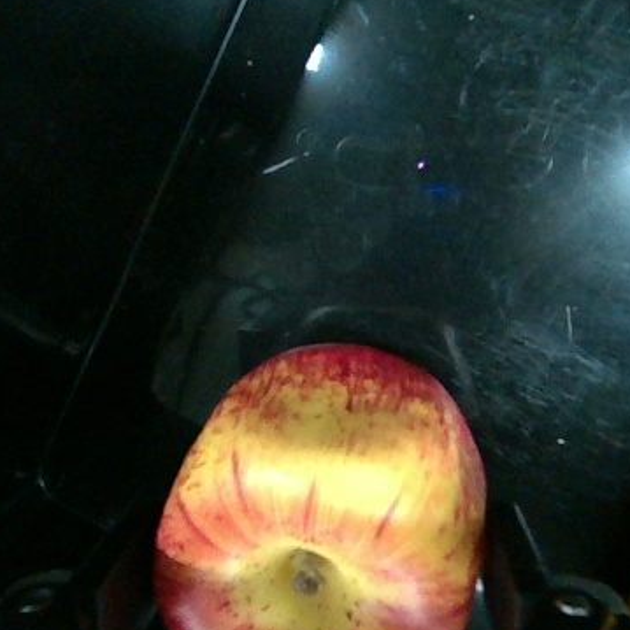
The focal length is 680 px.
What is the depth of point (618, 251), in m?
0.169
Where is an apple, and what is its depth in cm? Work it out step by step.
Position in the image: (322, 527)
Opposite edges: (161, 517), (482, 538)
Apparent size = √((482 - 161)² + (538 - 517)²) = 322 px
Physical size ≈ 6.3 cm
Distance from the camera = focal length × physical size / apparent size = 680 × 6.3 / 322 = 13.3 cm
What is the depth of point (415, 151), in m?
0.171
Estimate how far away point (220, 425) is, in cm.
13.6
